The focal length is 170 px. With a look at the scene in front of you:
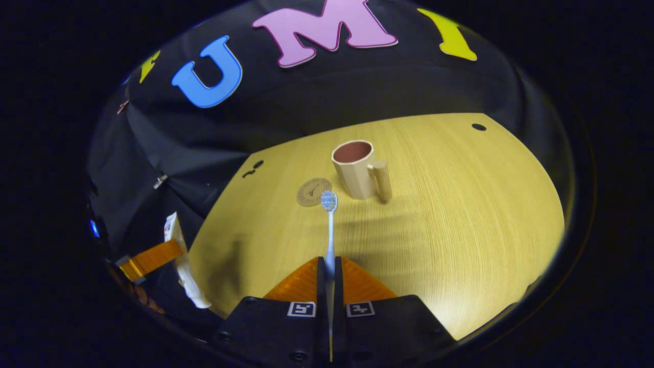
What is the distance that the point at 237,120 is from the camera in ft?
1.727

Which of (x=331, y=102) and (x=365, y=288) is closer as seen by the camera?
(x=365, y=288)

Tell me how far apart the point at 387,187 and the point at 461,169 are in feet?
0.618

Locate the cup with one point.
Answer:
[359,168]

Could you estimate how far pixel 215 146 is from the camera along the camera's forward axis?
61.0cm

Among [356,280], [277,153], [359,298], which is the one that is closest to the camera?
[359,298]

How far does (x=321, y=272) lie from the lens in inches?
4.22

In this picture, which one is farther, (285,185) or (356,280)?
(285,185)

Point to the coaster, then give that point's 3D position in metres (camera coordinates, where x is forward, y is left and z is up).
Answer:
(313, 191), at (0.387, 0.034, -0.009)

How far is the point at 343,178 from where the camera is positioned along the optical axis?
296mm

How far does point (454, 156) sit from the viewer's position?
284 mm

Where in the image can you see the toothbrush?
[329, 224]

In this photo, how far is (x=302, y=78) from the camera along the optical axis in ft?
1.271

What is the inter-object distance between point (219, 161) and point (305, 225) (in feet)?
2.107

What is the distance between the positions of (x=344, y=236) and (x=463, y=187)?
24.4 centimetres

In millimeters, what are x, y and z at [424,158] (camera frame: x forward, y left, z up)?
(320, -218, 76)

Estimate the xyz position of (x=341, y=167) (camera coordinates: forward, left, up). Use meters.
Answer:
(0.272, -0.023, 0.039)

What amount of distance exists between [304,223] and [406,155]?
0.292 meters

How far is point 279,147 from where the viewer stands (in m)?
0.682

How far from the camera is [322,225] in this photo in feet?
0.996
